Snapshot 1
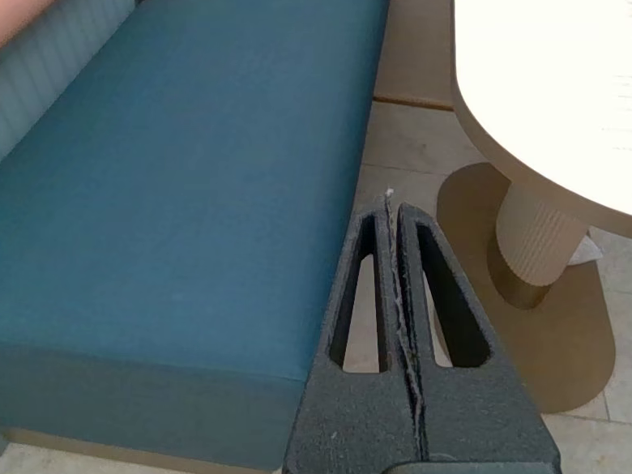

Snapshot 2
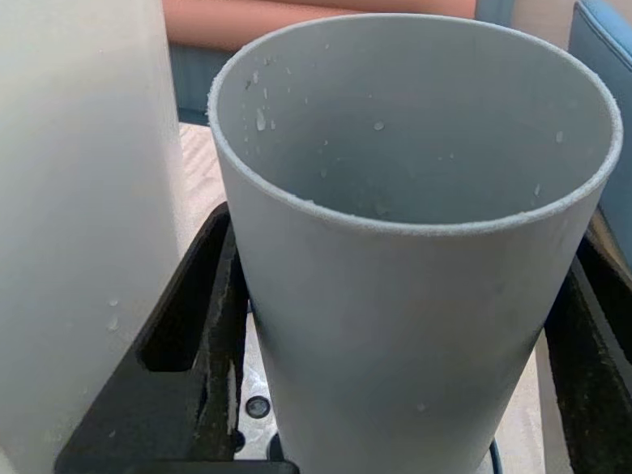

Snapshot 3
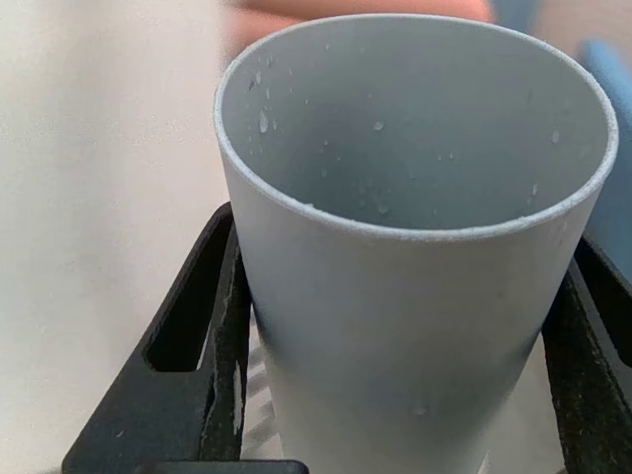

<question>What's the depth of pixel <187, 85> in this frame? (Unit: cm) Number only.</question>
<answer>19.0</answer>
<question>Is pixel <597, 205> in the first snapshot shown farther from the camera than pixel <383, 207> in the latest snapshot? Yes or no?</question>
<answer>Yes</answer>
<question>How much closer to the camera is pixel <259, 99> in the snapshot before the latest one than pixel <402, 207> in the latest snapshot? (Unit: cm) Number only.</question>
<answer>3.9</answer>
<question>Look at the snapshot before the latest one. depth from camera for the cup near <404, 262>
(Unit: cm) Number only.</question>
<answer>7.5</answer>
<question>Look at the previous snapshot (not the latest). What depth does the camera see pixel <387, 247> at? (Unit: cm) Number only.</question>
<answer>7.4</answer>
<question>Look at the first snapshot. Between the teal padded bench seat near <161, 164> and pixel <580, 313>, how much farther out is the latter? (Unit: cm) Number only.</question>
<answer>38.9</answer>
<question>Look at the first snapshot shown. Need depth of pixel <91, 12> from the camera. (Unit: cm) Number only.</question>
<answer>100.4</answer>
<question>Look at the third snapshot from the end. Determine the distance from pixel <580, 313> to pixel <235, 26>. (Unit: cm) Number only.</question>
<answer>97.9</answer>
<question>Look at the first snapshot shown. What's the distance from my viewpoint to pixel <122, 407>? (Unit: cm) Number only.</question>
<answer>71.9</answer>
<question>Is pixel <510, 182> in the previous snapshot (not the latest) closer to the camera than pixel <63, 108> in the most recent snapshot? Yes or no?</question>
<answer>Yes</answer>
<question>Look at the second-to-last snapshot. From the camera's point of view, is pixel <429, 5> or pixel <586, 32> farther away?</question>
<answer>pixel <429, 5></answer>
